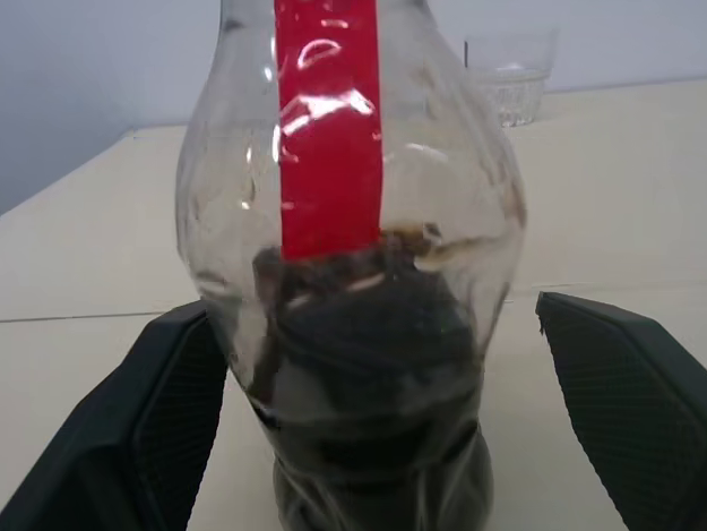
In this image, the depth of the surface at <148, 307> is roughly 23 cm.
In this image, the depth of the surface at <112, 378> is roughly 6 cm.
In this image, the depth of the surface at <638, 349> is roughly 7 cm.
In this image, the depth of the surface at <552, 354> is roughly 10 cm.
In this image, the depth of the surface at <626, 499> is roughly 7 cm.
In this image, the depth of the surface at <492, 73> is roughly 40 cm.
